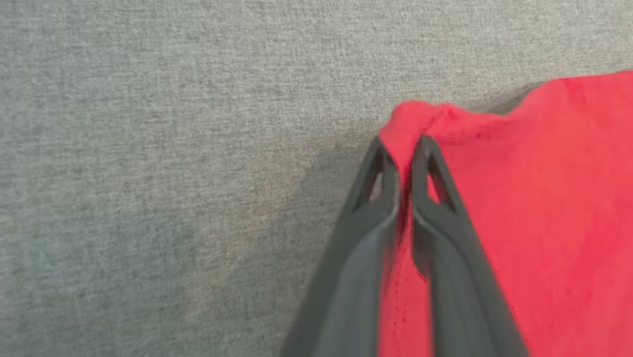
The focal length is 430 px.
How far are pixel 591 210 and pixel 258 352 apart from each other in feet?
0.47

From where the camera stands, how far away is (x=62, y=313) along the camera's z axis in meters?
0.12

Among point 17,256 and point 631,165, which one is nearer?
point 17,256

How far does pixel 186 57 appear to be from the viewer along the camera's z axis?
0.443 ft

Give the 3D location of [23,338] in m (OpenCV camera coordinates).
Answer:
(-0.073, 0.040, 0.123)

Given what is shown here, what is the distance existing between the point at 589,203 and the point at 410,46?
103 millimetres

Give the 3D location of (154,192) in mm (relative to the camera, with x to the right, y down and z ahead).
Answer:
(-45, 3, 131)

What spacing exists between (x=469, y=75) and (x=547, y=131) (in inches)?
1.63

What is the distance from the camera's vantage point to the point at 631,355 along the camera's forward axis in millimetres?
170

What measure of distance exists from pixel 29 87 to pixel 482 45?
152 millimetres

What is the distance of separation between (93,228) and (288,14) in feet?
0.28

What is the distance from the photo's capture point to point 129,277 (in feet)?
0.42

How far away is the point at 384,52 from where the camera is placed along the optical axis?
0.495ft

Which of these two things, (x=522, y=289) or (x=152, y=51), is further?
(x=522, y=289)

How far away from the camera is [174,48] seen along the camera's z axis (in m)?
0.13

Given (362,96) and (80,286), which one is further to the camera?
(362,96)

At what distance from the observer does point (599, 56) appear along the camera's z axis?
178mm

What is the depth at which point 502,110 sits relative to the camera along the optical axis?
162 mm

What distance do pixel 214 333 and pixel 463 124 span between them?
102 mm

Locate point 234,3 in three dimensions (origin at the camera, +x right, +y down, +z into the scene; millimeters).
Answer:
(-27, -57, 139)

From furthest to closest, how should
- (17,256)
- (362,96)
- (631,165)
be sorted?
(631,165) > (362,96) > (17,256)

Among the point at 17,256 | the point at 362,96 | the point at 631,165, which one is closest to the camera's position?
the point at 17,256

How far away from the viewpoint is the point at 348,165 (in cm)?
14.5
